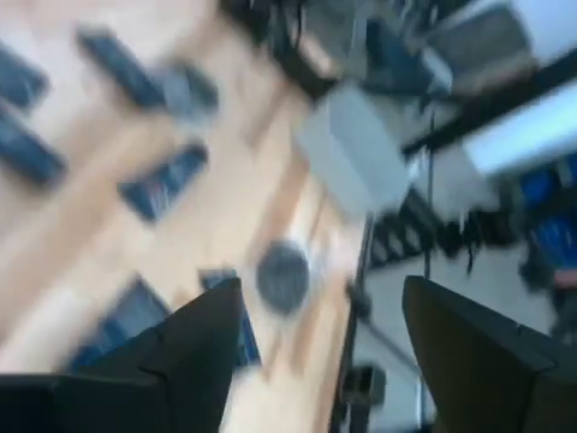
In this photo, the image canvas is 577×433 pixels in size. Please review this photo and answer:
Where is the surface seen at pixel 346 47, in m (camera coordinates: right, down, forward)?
(0.437, -1.261, 2.909)

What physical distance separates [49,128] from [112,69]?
0.097 m

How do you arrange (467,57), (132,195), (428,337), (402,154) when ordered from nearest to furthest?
(428,337) < (132,195) < (402,154) < (467,57)

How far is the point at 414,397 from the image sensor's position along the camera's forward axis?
2029 mm

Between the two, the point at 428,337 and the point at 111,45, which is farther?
the point at 111,45

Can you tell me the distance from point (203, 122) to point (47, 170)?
8.52 inches

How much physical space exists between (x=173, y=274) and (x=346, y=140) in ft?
1.347

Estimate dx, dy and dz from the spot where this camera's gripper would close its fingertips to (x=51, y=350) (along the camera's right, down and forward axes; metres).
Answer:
(-0.184, 0.077, 0.172)

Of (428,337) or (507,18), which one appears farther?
(507,18)

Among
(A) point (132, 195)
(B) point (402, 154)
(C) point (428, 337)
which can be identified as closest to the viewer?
(C) point (428, 337)

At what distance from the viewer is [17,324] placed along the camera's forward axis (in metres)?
0.274

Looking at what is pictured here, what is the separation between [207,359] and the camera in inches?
2.95

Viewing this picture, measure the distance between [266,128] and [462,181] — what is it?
3993 millimetres

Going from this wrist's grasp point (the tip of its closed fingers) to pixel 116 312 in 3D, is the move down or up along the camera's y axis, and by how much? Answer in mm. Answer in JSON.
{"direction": "down", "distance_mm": 56}

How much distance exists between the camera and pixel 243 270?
440 mm

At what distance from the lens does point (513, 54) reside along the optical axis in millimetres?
2103

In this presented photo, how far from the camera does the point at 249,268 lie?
447 mm

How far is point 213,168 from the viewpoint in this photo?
1.534ft

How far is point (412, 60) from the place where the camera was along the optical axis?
2412 mm

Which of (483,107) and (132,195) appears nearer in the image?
(132,195)

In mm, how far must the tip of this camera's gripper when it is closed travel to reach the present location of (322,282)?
426

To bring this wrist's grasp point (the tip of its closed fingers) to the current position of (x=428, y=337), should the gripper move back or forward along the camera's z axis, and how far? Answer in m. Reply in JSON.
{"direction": "back", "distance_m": 0.018}

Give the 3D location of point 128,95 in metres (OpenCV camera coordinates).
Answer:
(-0.172, -0.130, 0.419)

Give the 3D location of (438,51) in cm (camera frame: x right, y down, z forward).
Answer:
(90.1, -99.4, 232.9)

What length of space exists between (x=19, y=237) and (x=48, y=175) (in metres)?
0.052

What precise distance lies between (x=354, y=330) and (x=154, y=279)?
0.294 m

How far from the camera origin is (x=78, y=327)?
0.986ft
